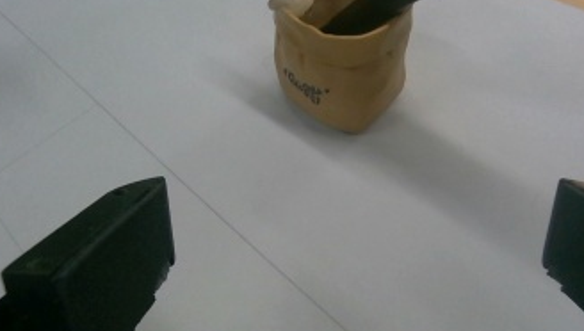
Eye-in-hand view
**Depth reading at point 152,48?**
12.8 inches.

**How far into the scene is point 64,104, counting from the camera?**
11.9 inches.

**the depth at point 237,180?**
9.6 inches.

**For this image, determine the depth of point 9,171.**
10.8 inches.

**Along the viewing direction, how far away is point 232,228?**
8.9 inches.

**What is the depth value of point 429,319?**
7.2 inches.

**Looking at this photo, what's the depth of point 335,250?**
8.3 inches.

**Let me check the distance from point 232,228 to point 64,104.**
6.9 inches.

